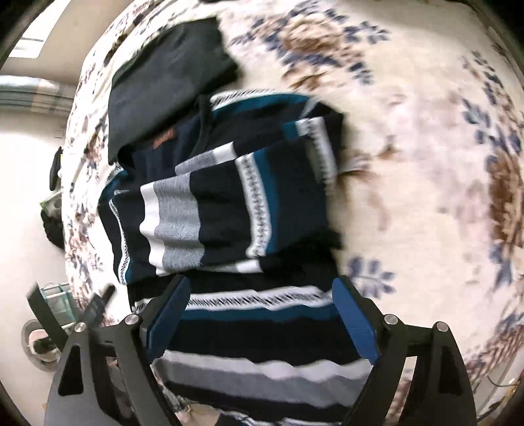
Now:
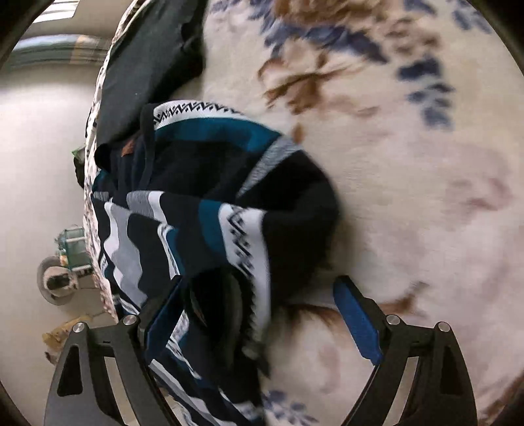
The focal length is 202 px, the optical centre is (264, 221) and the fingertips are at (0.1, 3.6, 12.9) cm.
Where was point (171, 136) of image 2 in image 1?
[230, 112]
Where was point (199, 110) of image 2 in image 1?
[257, 93]
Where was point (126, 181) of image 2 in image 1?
[165, 164]
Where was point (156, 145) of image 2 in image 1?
[214, 120]
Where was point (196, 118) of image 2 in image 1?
[255, 97]
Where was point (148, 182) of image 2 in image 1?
[203, 150]
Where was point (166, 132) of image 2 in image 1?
[225, 110]
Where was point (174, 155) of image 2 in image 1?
[233, 124]
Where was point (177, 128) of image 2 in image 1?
[237, 106]
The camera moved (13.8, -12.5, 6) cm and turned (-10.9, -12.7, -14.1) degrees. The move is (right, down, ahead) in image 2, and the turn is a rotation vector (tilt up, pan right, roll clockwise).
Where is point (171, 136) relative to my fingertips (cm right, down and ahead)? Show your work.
Same point in image 1: (230, 112)
Lens distortion: too large to triangulate
Depth ≈ 16.0 cm
Right of the camera ≈ -8.6 cm
Down from the camera ≈ -7.8 cm
From the fingertips = (right, down, depth) - fingertips = (-8.6, -7.8, 16.0) - (0.1, 3.6, 12.9) = (-8.7, -11.4, 3.1) cm
Between the fingers? no
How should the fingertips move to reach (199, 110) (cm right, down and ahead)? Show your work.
Same point in image 1: (257, 93)
Lens distortion: too large to triangulate
Depth ≈ 13.9 cm
Right of the camera ≈ -5.3 cm
Down from the camera ≈ -9.0 cm
From the fingertips = (right, down, depth) - fingertips = (-5.3, -9.0, 13.9) - (0.1, 3.6, 12.9) = (-5.4, -12.6, 1.0) cm
Between the fingers? no
